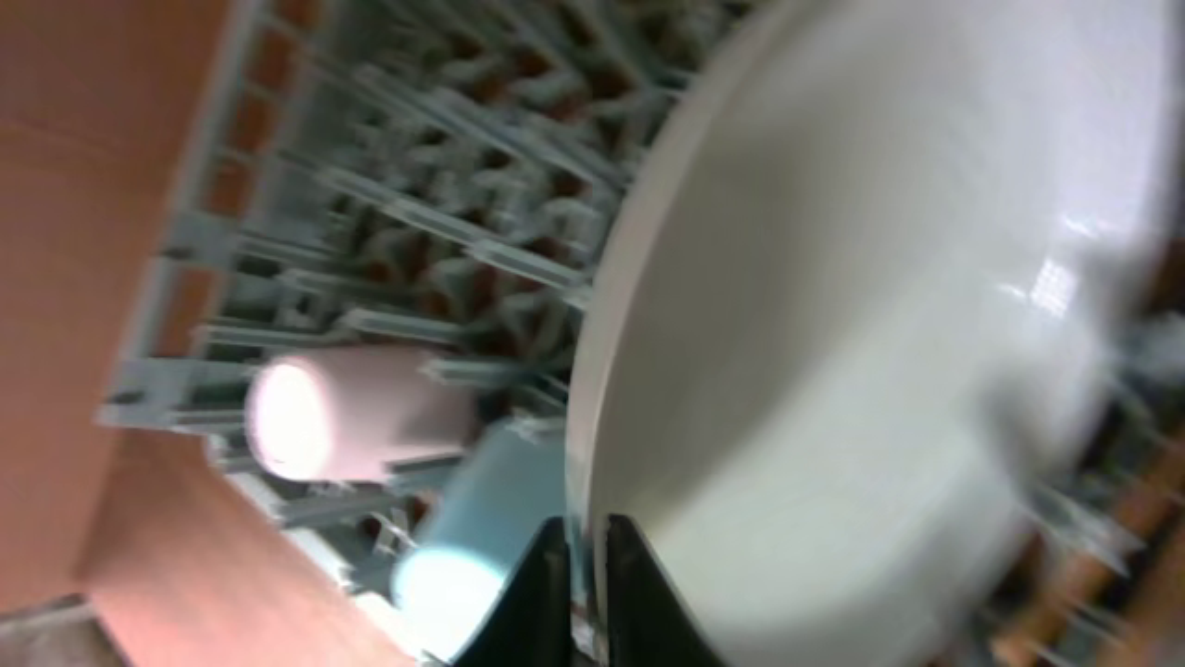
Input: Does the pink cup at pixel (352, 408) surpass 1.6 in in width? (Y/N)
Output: Y
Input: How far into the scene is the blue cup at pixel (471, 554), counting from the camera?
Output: ~8.0 in
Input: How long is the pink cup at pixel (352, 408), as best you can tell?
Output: ~4.1 in
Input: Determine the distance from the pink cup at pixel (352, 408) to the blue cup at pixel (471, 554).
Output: ~3.6 in
